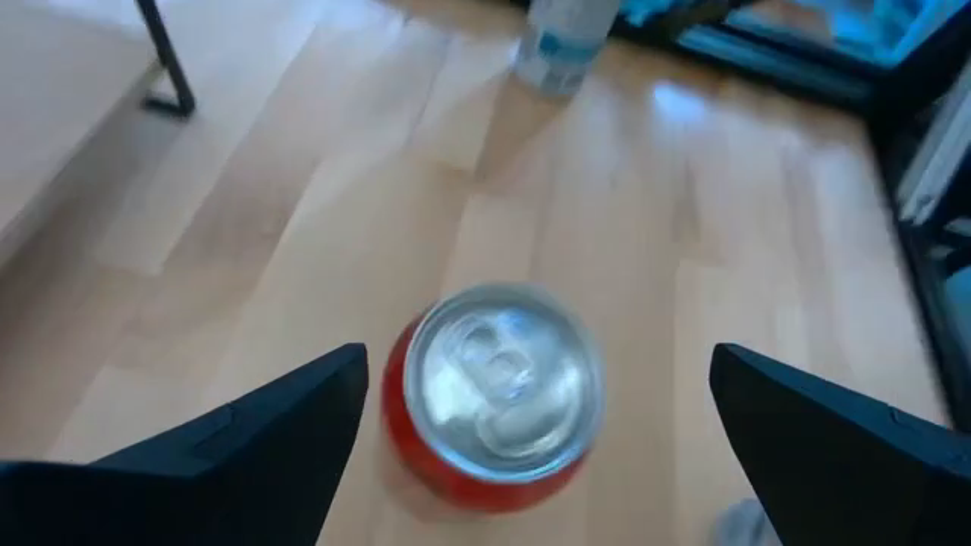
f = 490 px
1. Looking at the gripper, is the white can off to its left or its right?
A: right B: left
A
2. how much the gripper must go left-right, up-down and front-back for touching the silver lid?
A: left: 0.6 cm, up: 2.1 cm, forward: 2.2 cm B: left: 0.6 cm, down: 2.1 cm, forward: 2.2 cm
B
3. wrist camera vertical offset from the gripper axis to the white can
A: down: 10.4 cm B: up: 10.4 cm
B
